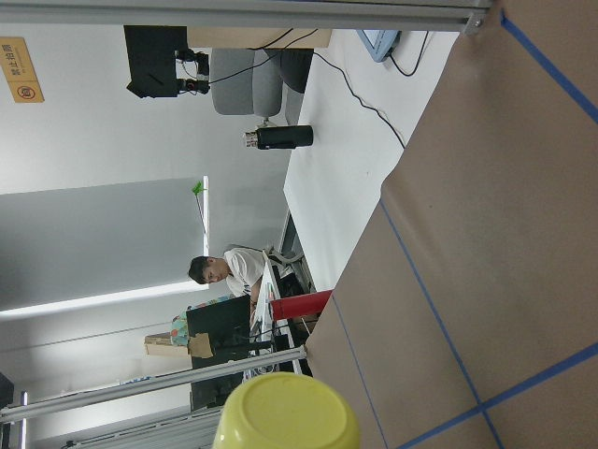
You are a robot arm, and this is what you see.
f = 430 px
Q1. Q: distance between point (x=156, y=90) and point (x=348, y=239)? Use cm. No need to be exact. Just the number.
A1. 69

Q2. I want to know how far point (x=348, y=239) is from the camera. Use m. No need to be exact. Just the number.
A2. 1.27

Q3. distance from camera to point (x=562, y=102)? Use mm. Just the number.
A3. 449

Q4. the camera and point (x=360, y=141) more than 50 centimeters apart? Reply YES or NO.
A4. YES

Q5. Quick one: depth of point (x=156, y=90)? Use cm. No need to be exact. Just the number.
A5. 121

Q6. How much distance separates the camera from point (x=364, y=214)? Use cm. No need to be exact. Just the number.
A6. 115

